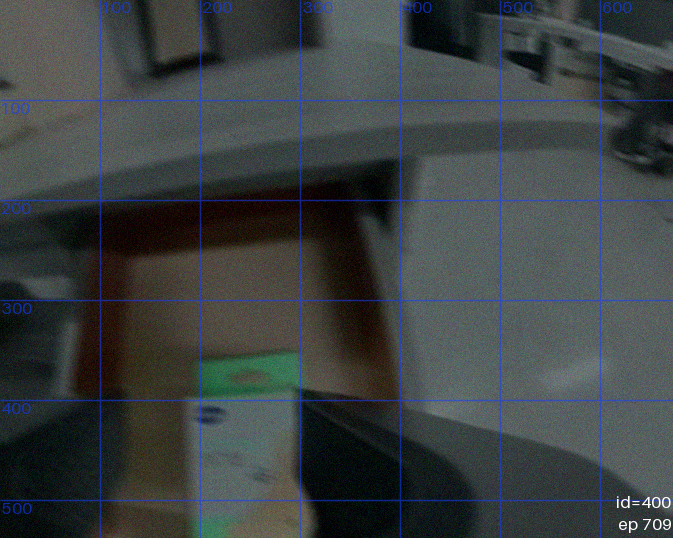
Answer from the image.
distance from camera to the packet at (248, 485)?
13.5 cm.
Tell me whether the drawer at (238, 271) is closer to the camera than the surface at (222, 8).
Yes.
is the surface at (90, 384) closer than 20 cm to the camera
Yes.
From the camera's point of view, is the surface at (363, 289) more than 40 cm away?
No.
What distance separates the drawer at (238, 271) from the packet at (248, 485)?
13.0 cm.
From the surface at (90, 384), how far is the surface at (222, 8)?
50.8 cm.
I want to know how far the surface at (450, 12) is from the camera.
219.9 cm.
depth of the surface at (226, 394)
16.1 cm.
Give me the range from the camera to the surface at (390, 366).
14.4 cm.
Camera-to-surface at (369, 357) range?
18.1 cm.
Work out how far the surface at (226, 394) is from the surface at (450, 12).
322.3 cm.
